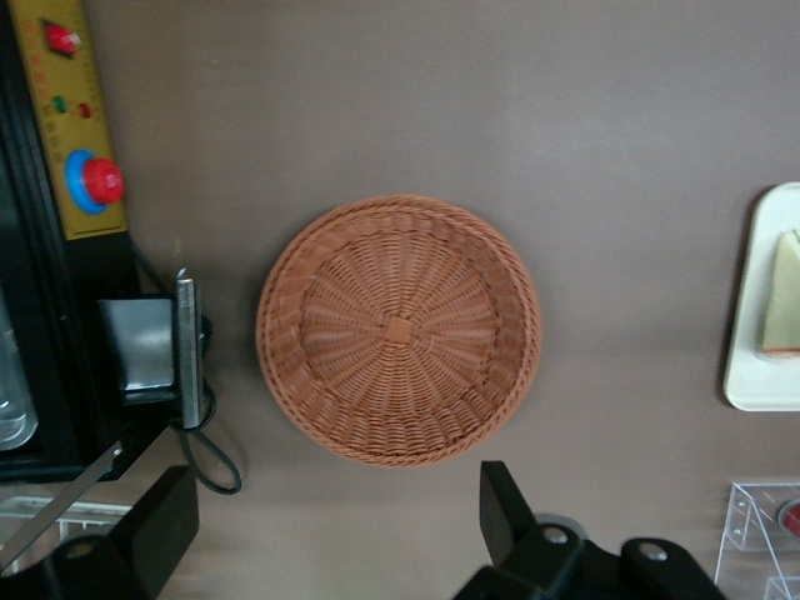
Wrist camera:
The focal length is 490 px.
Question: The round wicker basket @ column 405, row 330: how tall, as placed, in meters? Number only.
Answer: 0.057

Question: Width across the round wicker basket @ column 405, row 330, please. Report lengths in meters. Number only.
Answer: 0.290

